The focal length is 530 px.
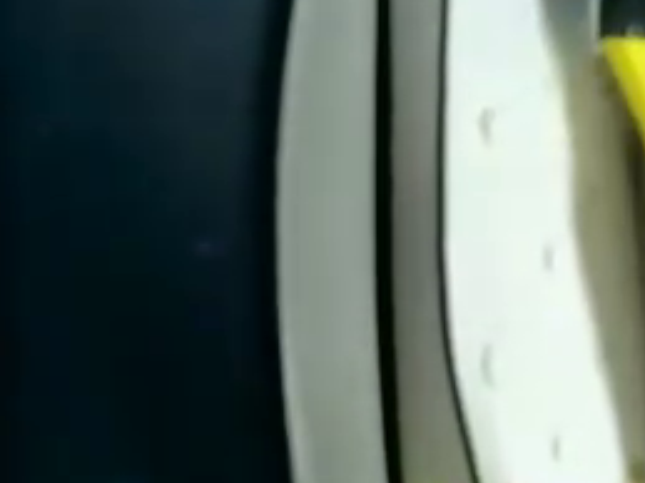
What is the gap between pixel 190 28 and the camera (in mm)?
125

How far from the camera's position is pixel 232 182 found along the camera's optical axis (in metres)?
0.127

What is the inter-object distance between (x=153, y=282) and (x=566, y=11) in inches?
5.05

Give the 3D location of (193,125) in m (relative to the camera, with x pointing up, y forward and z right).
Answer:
(0.027, 0.123, -0.032)

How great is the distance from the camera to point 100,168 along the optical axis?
4.25 inches

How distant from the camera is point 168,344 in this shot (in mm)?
111

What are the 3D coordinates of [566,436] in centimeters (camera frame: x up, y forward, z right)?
(-4.7, 10.9, 5.6)

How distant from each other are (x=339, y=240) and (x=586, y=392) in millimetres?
75

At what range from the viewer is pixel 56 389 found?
0.311 feet

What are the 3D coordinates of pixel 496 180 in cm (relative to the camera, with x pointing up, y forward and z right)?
(1.3, 10.2, 3.5)

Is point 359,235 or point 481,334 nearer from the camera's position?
point 481,334

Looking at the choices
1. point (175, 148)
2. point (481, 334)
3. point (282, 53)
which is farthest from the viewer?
point (282, 53)

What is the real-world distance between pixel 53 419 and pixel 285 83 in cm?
9.9

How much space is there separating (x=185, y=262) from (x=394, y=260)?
60 millimetres

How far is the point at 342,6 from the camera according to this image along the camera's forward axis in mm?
153

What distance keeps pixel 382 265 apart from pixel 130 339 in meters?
0.072

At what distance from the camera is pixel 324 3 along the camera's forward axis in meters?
0.149

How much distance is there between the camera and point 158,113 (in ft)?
0.386

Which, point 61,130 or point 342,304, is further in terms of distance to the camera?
point 342,304

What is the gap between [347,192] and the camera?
14.4 centimetres

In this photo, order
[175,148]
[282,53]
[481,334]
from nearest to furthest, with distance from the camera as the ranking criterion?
[481,334]
[175,148]
[282,53]

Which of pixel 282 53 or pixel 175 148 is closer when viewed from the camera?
pixel 175 148

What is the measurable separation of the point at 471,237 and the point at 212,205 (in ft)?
0.199
